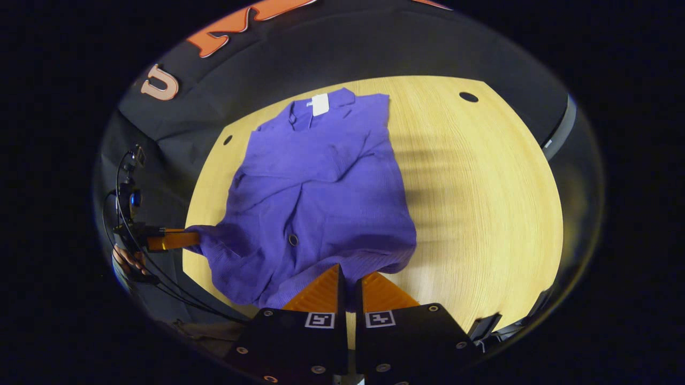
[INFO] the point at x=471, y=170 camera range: 0.226 metres
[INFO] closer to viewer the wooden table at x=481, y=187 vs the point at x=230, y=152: the wooden table at x=481, y=187
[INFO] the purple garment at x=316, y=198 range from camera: 0.277 metres
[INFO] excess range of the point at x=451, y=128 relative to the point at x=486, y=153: 0.042 metres
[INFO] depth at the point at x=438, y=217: 0.220 metres
